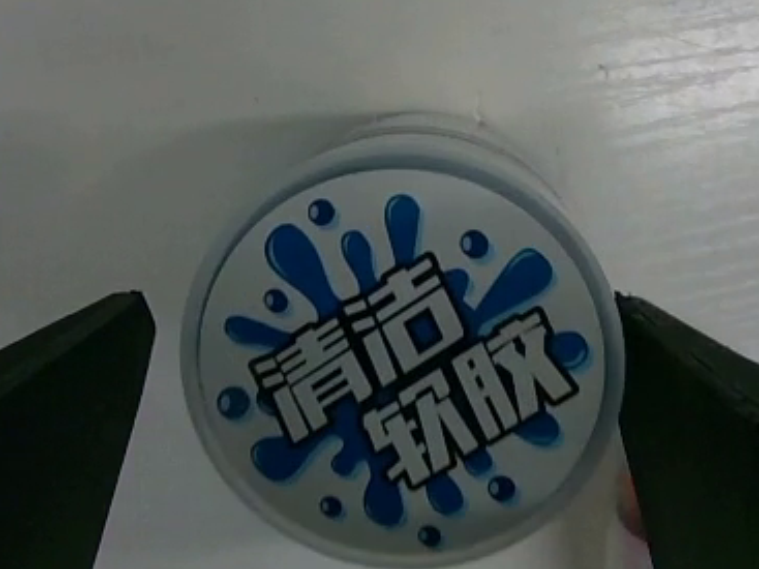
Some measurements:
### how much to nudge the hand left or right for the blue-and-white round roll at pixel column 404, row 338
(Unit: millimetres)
right by 6 millimetres

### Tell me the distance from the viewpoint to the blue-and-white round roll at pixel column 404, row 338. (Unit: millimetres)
117 millimetres

